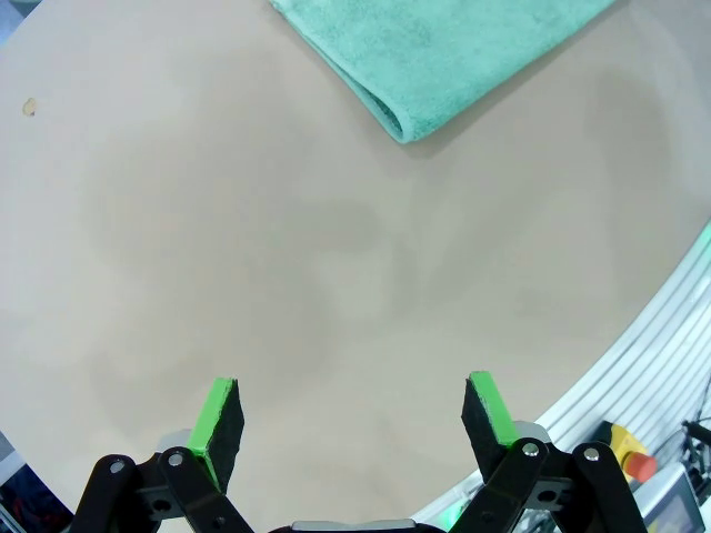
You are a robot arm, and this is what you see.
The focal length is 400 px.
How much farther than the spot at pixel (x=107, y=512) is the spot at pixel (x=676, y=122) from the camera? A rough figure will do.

9 inches.

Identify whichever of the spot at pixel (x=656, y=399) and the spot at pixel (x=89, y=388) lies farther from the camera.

The spot at pixel (x=656, y=399).

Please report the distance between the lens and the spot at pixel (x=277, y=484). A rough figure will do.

12 inches.

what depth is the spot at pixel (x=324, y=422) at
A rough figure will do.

12 inches.

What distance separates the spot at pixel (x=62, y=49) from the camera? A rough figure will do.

10 inches.

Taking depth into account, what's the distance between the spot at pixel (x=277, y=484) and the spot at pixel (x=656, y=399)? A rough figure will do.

22 inches.

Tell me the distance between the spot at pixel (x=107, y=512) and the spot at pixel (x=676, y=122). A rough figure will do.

20 inches.

